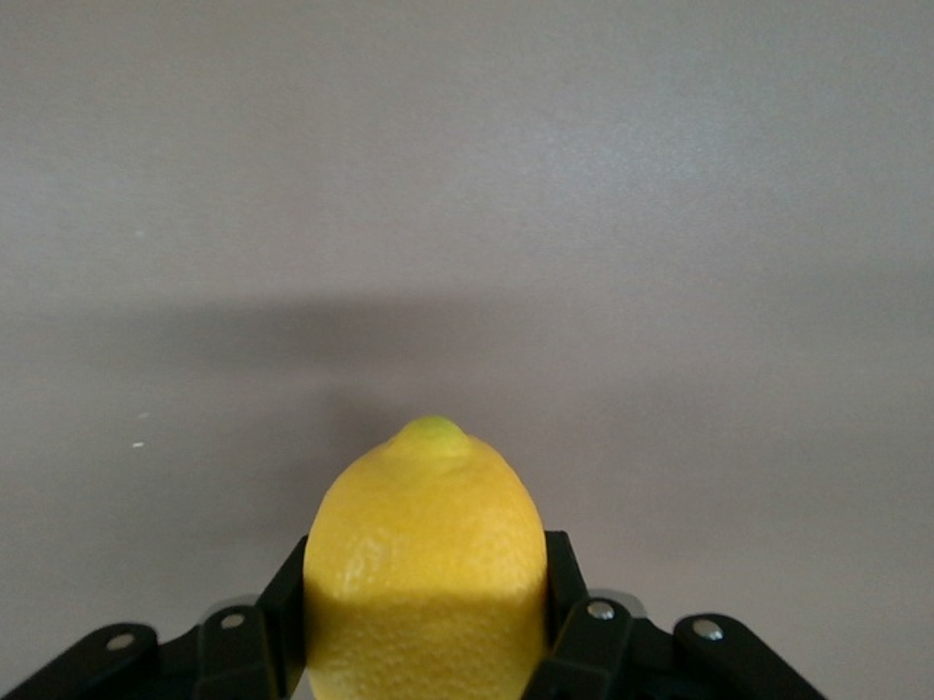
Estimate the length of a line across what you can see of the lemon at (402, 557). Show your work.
Physical span ~ 5.5 cm
Endpoints: (305, 557), (545, 557)
Span in the image = 545 - 305 = 240 px
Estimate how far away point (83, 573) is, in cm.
26.7
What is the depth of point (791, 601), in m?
0.267
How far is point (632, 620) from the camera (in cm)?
11.2
